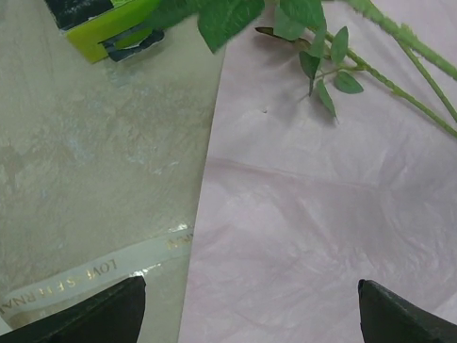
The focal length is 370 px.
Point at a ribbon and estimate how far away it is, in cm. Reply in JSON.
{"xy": [86, 279], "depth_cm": 34.3}
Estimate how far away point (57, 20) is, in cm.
29.2
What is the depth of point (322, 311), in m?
0.356
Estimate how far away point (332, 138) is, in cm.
35.8
